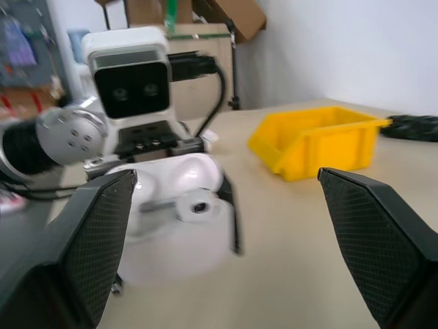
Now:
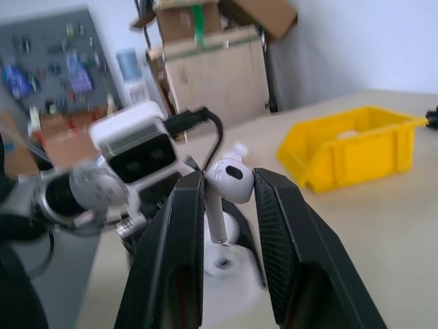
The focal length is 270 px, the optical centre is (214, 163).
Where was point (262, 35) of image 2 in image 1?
[232, 33]
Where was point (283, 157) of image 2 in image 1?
[255, 145]
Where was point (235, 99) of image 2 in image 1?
[199, 91]
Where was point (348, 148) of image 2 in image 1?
[322, 139]
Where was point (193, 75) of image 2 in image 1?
hidden
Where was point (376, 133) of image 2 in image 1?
[347, 128]
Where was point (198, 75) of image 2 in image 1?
hidden
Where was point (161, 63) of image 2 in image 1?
hidden
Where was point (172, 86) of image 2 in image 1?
hidden
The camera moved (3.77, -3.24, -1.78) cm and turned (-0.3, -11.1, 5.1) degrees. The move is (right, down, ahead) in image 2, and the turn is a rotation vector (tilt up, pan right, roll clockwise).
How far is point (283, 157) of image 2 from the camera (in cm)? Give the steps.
Match in image 1: (255, 145)
Lens distortion: small
Without the rotation = (255, 145) rotated by (0.3, 11.1, -5.1) degrees = (309, 136)
Shift in x = 309 - 283 = 26 px
Pixels from centre = 309 - 214 = 95 px
Depth = (focal length * move right - pixels from centre * move ahead) / shift = (270 * 3.77 - 95 * (-1.78)) / 26 = (1017.9 - (-169.1)) / 26 = 1187 / 26 = 45.7 cm
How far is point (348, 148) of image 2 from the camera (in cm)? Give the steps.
Match in image 1: (322, 139)
Lens distortion: small
Without the rotation = (322, 139) rotated by (0.3, 11.1, -5.1) degrees = (386, 122)
Shift in x = 386 - 348 = 38 px
Pixels from centre = 386 - 214 = 172 px
Depth = (focal length * move right - pixels from centre * move ahead) / shift = (270 * 3.77 - 172 * (-1.78)) / 38 = (1017.9 - (-306.16)) / 38 = 1324.06 / 38 = 34.8 cm
